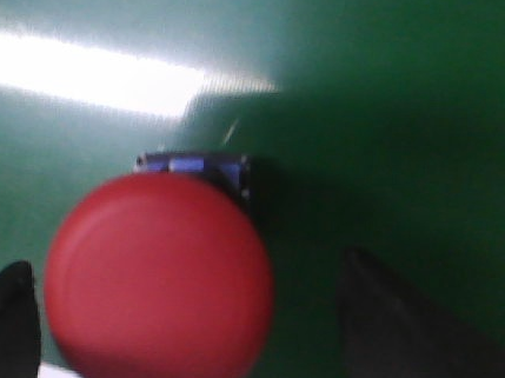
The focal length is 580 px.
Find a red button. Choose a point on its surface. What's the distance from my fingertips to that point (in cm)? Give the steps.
Where the fingertips would meet: pixel (196, 301), depth ≈ 11.7 cm
Red button: pixel (159, 285), depth ≈ 9.3 cm
Ahead = object depth - fingertip depth = 9.3 - 11.7 = -2.4 cm
Right of the fingertips ≈ -0.6 cm
Down from the fingertips ≈ -0.9 cm
Distance = √(ahead² + right² + down²) = √((-2.4)² + (-0.6)² + (-0.9)²) = 2.6 cm
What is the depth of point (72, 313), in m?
0.095
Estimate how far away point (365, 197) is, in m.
0.161
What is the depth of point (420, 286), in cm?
16.0
